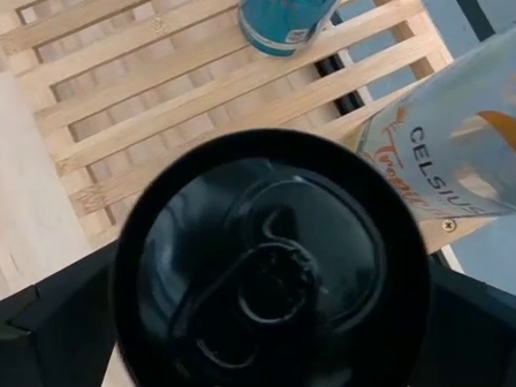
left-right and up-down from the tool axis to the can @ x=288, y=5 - right: 2.5 cm, up: 7.5 cm
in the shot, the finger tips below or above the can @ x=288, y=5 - below
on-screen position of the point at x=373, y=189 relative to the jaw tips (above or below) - above
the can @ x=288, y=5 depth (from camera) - 17.8 cm
